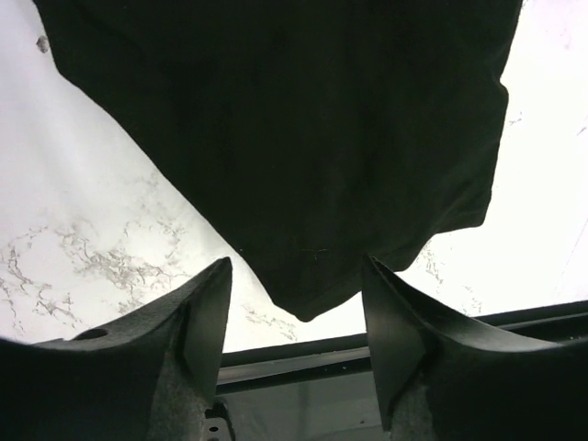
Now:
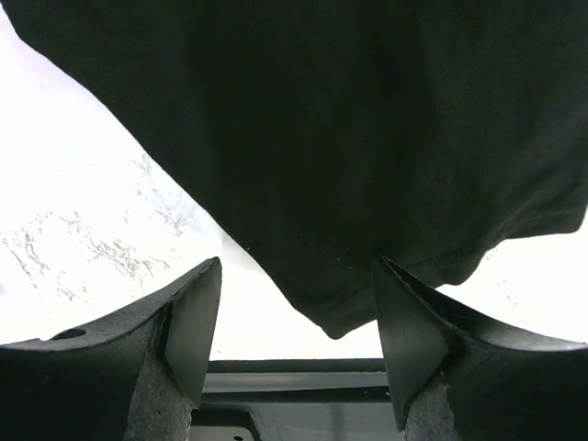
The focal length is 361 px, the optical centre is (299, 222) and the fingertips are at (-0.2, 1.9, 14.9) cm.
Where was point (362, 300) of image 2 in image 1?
[334, 293]
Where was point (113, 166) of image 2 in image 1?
[121, 183]
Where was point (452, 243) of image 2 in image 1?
[403, 240]
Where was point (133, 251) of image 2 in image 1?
[128, 259]
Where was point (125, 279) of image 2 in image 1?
[115, 287]
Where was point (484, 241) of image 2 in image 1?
[425, 236]
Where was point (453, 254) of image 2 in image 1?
[403, 248]
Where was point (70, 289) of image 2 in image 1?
[52, 302]
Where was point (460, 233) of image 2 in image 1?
[409, 231]
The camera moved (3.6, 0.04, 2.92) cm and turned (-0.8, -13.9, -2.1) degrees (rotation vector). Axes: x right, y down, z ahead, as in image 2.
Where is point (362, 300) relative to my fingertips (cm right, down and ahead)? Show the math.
Same point in image 1: (334, 293)
Lens distortion: small
Corrected for the turn = (334, 293) rotated by (0.8, 13.9, 2.1) degrees = (423, 294)
Parallax in x = 423 - 362 = 61 px
Pixels from centre = 423 - 299 = 124 px
Depth = (focal length · move right - pixels from centre · move ahead) / parallax = (361 · 3.6 - 124 · 2.92) / 61 = (1299.6 - 362.08) / 61 = 937.52 / 61 = 15.4 cm
Right of the camera = (x - centre x) · depth / focal length = (362 - 299) · 15.4 / 361 = 2.7 cm
Down from the camera = (y - centre y) · depth / focal length = (300 - 222) · 15.4 / 361 = 3.3 cm
Offset = (right, down, depth) - fingertips = (2.7, 3.3, 15.4) - (-0.2, 1.9, 14.9) = (2.9, 1.4, 0.5) cm
Between the fingers? maybe
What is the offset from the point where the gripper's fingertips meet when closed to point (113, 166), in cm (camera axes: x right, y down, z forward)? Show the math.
Same point in image 1: (121, 183)
Lens distortion: small
Corrected for the turn = (121, 183) rotated by (0.8, 13.9, 2.1) degrees = (221, 177)
Parallax in x = 221 - 113 = 108 px
Pixels from centre = 221 - 299 = -78 px
Depth = (focal length · move right - pixels from centre · move ahead) / parallax = (361 · 3.6 - (-78) · 2.92) / 108 = (1299.6 - (-227.76)) / 108 = 1527.36 / 108 = 14.1 cm
Right of the camera = (x - centre x) · depth / focal length = (113 - 299) · 14.1 / 361 = -7.3 cm
Down from the camera = (y - centre y) · depth / focal length = (166 - 222) · 14.1 / 361 = -2.2 cm
Offset = (right, down, depth) - fingertips = (-7.3, -2.2, 14.1) - (-0.2, 1.9, 14.9) = (-7.1, -4.1, -0.8) cm
Between the fingers? no
